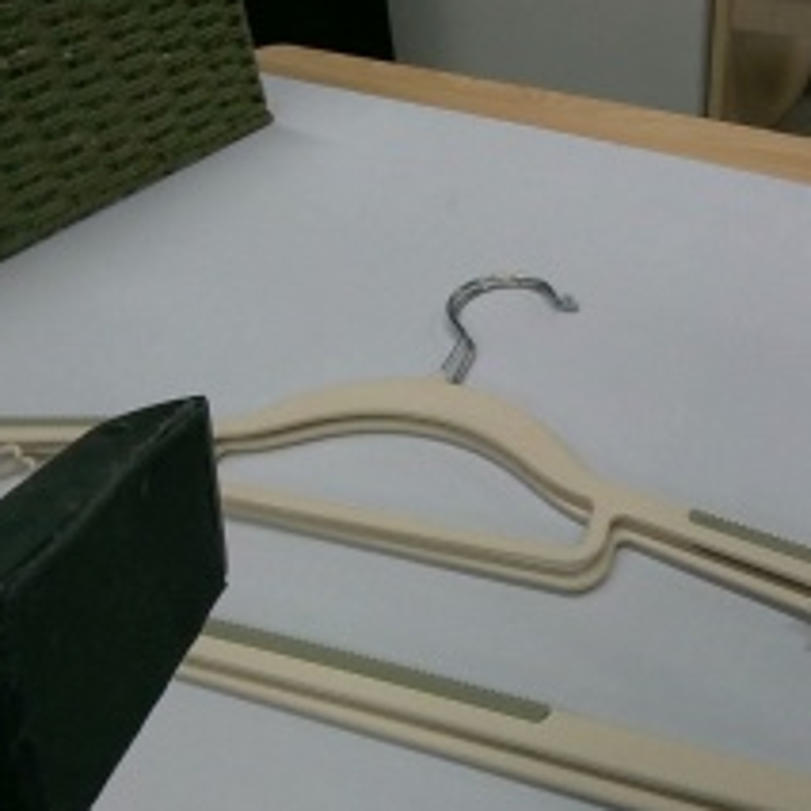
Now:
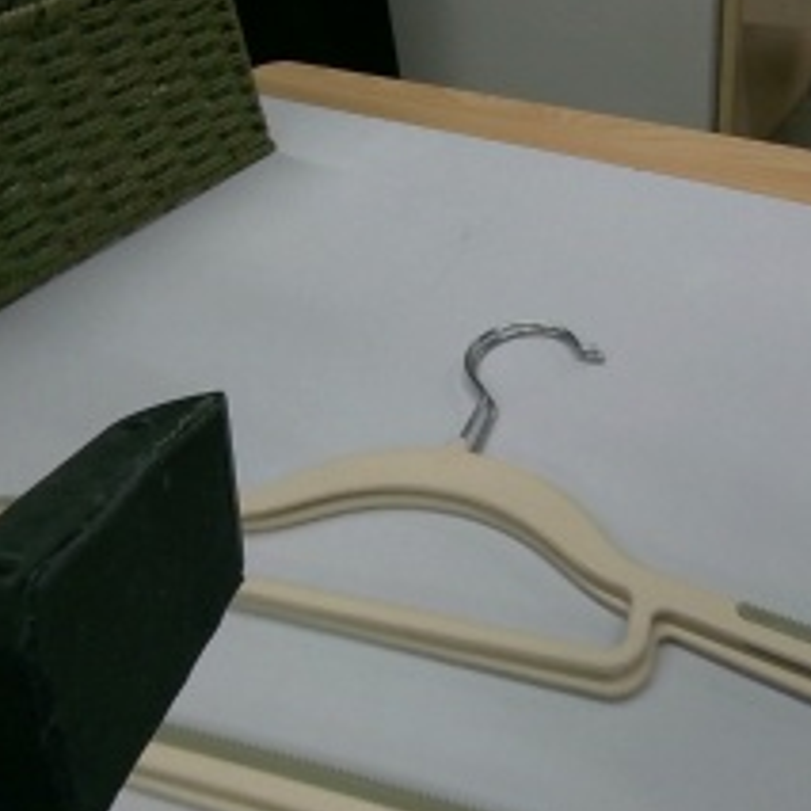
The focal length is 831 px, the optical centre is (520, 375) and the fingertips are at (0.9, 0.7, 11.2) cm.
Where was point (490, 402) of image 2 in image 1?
[470, 342]
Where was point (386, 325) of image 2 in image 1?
[374, 275]
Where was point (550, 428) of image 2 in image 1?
[526, 362]
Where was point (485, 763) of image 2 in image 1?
[453, 643]
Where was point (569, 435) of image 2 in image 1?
[542, 371]
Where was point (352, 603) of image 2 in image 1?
[334, 510]
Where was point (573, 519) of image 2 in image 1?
[542, 441]
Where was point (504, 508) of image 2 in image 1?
[478, 431]
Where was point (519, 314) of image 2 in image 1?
[501, 267]
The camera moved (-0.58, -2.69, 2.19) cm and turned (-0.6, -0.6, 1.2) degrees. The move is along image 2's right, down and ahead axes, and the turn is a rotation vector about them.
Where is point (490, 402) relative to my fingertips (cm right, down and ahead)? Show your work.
Same point in image 1: (470, 342)
Lens distortion: small
Corrected for the turn = (470, 342) rotated by (0.6, 0.6, -1.2) degrees = (478, 334)
Disparity in y = 334 − 402 = -68 px
Pixels from centre = 334 − 375 = -41 px
Depth = (focal length × move down − pixels from centre × move ahead) / disparity = (831 × (-2.69) − (-41) × 2.19) / (-68) = (-2235.39 − (-89.79)) / (-68) = -2145.6 / (-68) = 31.6 cm
Right of the camera = (x − centre x) × depth / focal length = (490 − 520) × 31.6 / 831 = -1.1 cm
Down from the camera = (y − centre y) × depth / focal length = (402 − 375) × 31.6 / 831 = 1.0 cm
Offset = (right, down, depth) − fingertips = (-1.1, 1.0, 31.6) − (0.9, 0.7, 11.2) = (-2.0, 0.3, 20.4) cm
Would the fingertips close on that exact spot? no
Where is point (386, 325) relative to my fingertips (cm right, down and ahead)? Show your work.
Same point in image 1: (374, 275)
Lens distortion: small
Corrected for the turn = (374, 275) rotated by (0.6, 0.6, -1.2) degrees = (381, 269)
Disparity in y = 269 − 325 = -56 px
Pixels from centre = 269 − 375 = -106 px
Depth = (focal length × move down − pixels from centre × move ahead) / disparity = (831 × (-2.69) − (-106) × 2.19) / (-56) = (-2235.39 − (-232.14)) / (-56) = -2003.25 / (-56) = 35.8 cm
Right of the camera = (x − centre x) × depth / focal length = (386 − 520) × 35.8 / 831 = -5.8 cm
Down from the camera = (y − centre y) × depth / focal length = (325 − 375) × 35.8 / 831 = -2.2 cm
Offset = (right, down, depth) − fingertips = (-5.8, -2.2, 35.8) − (0.9, 0.7, 11.2) = (-6.7, -2.9, 24.6) cm
Would the fingertips close on that exact spot? no
